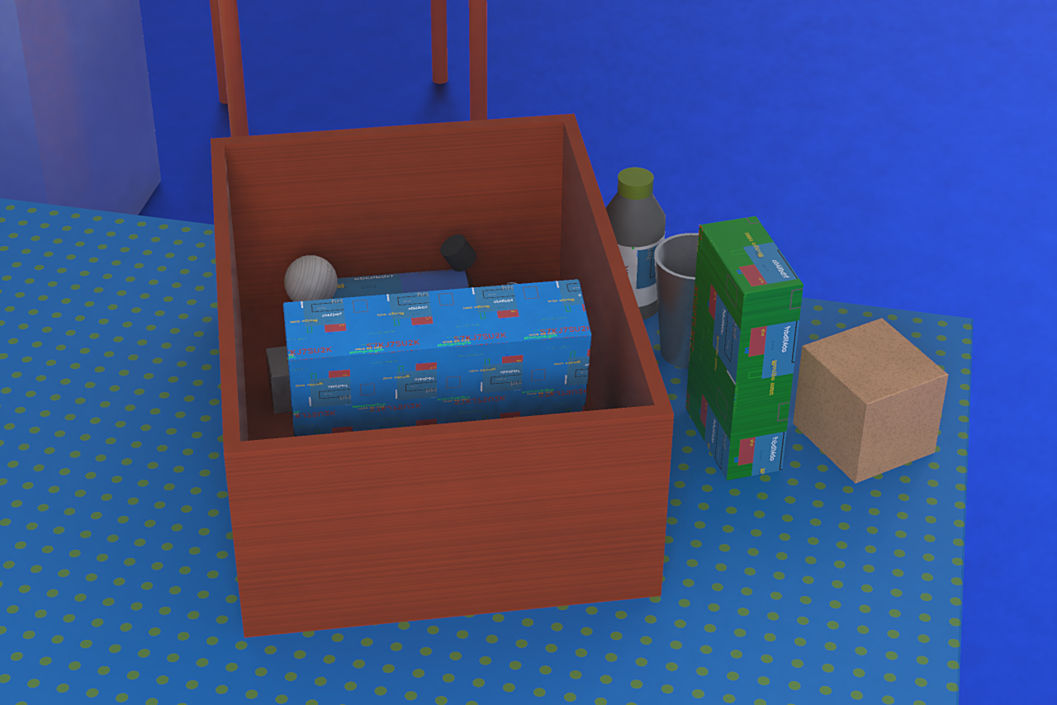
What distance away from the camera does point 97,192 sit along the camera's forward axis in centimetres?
297.9

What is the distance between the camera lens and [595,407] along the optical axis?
5.186ft

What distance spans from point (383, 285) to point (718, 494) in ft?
1.07

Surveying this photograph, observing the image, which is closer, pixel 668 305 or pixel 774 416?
pixel 774 416

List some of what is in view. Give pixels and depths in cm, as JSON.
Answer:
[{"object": "cap", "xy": [458, 253], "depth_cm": 161.1}, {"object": "box", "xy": [742, 346], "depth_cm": 144.6}]

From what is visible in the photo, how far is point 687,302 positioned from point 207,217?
5.612 ft

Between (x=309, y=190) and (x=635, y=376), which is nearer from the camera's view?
(x=635, y=376)

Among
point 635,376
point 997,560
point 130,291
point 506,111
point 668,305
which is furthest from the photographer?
point 506,111

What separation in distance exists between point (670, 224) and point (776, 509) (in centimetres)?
169.3

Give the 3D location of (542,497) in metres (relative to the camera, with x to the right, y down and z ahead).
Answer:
(0.010, 0.099, 1.348)

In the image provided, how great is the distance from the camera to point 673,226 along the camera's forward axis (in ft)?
10.35

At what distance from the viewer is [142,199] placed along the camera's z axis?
3.17 metres

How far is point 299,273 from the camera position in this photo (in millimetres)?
1569

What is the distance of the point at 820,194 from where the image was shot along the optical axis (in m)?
3.23

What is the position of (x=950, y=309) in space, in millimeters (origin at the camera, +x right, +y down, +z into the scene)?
(639, -64, 2980)

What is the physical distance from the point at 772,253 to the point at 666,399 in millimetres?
186

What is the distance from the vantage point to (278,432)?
1561mm

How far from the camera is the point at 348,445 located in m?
1.29
